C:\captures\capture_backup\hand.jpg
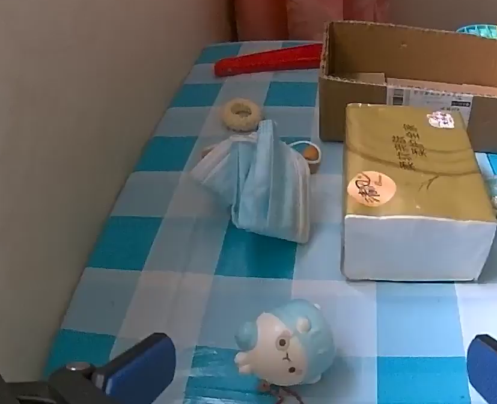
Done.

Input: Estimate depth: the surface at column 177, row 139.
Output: 17.6 in
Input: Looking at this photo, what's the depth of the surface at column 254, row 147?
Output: 13.0 in
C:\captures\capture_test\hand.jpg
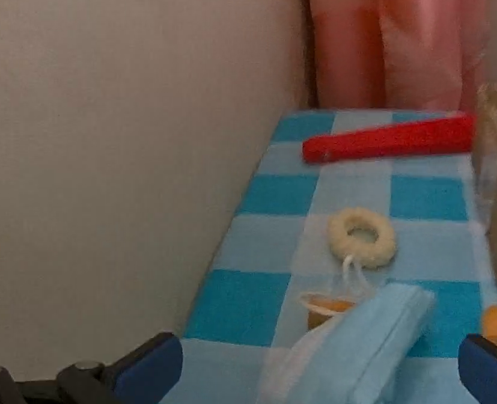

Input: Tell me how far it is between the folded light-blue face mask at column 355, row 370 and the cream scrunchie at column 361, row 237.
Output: 5.0 in
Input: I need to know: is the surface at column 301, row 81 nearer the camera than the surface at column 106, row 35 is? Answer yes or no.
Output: no
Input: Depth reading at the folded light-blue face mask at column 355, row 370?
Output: 6.4 in
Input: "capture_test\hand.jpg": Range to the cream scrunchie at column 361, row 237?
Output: 10.8 in
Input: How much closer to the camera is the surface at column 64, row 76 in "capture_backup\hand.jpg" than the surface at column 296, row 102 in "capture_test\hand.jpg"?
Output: 8.4 in
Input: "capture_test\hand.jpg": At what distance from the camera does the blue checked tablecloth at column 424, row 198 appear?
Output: 12.0 in
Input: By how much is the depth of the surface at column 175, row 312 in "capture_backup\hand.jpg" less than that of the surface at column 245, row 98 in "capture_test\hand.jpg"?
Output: 2.2 in
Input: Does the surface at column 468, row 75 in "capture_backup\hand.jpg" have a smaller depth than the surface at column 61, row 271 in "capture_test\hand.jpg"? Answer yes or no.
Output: no
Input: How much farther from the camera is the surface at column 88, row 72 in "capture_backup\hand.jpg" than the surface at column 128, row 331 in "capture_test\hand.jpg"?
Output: 5.4 in
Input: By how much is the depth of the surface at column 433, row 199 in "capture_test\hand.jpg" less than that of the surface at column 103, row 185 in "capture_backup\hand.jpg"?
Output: 2.6 in
